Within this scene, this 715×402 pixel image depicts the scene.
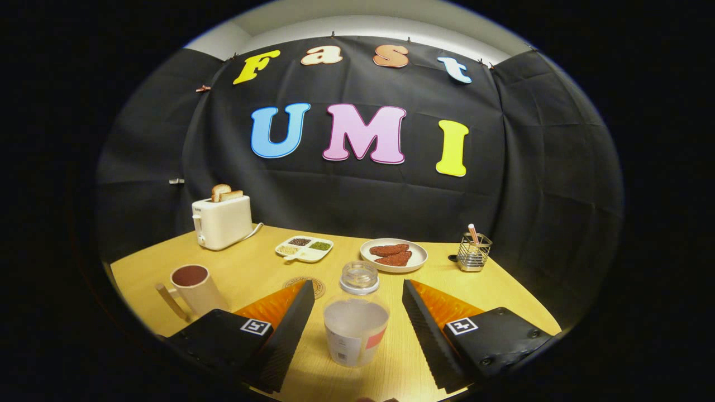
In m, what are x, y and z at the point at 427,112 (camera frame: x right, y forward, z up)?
(0.306, 0.713, 0.519)

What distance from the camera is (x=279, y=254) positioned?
1.570 feet

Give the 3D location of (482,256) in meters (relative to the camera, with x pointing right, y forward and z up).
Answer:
(0.339, 0.419, -0.156)

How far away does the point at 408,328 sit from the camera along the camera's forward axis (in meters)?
0.240

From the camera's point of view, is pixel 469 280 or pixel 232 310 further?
pixel 469 280

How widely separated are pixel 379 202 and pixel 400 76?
764 mm

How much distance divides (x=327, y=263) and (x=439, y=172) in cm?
63.4

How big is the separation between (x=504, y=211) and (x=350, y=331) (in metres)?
0.975

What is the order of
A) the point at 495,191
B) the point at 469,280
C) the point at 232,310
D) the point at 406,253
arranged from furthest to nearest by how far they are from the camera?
the point at 495,191, the point at 406,253, the point at 469,280, the point at 232,310

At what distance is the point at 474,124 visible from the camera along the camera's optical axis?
71.4 cm

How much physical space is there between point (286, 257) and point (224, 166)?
738mm

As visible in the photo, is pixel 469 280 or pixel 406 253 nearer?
pixel 469 280

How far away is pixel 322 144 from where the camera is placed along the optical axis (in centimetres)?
73.9

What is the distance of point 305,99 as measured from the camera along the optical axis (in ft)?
2.304

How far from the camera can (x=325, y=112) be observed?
71.4cm

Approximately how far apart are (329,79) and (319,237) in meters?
0.866

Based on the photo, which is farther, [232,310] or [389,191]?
[389,191]

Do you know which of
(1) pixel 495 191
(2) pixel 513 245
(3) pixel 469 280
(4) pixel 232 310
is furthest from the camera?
(1) pixel 495 191

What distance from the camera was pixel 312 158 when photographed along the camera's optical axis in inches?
29.57

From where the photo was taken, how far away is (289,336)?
69mm

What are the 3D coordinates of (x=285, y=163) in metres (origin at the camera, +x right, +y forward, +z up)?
(-0.348, 0.756, 0.234)

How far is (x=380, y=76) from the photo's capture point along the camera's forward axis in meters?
0.682

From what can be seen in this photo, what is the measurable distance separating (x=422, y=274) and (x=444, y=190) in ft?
1.625
